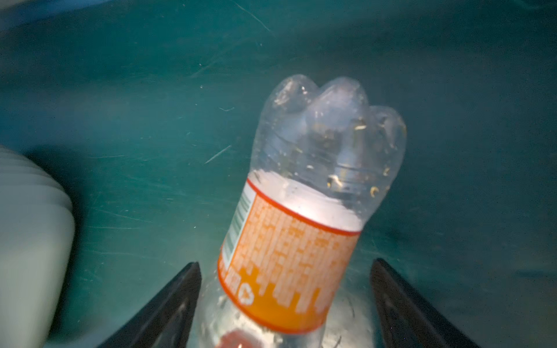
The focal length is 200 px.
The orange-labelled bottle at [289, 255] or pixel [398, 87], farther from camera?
pixel [398, 87]
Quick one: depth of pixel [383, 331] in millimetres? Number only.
85
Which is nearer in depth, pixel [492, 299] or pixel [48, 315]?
pixel [492, 299]
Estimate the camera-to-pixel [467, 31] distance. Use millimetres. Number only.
103
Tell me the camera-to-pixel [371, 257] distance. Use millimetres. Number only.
113
